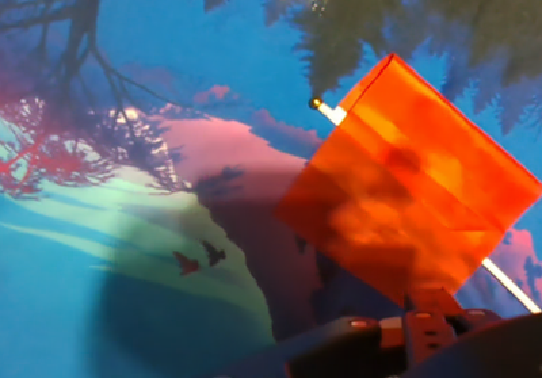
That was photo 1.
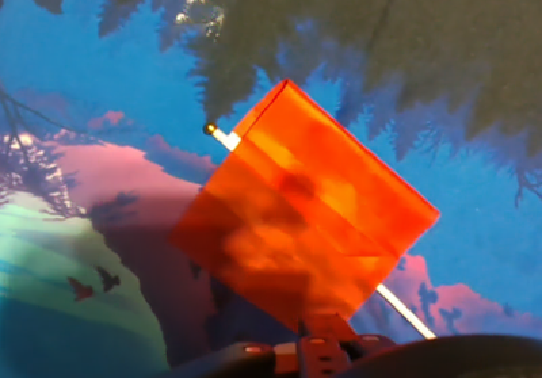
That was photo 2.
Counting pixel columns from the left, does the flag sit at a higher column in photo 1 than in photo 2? Yes
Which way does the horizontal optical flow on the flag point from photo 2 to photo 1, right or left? Right
